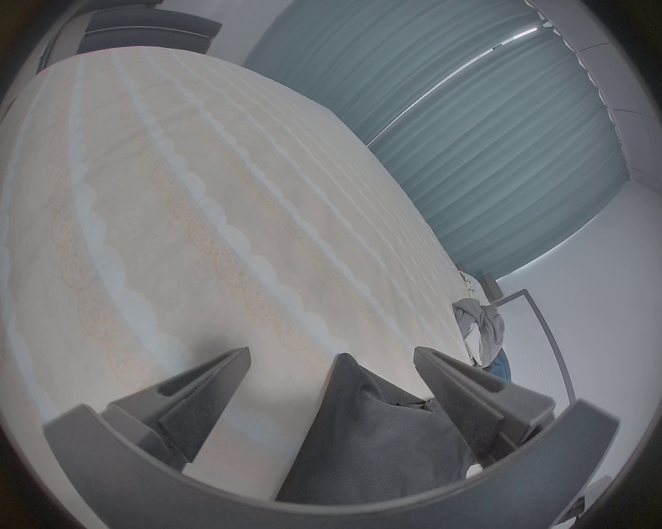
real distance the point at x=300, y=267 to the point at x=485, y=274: 1983 mm.
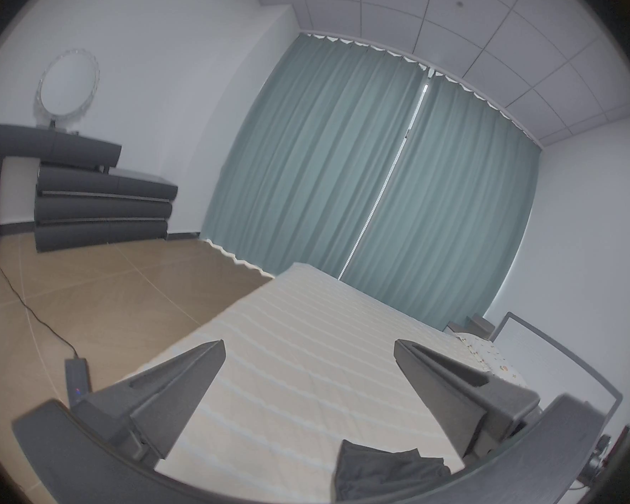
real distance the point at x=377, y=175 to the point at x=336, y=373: 1607 mm.
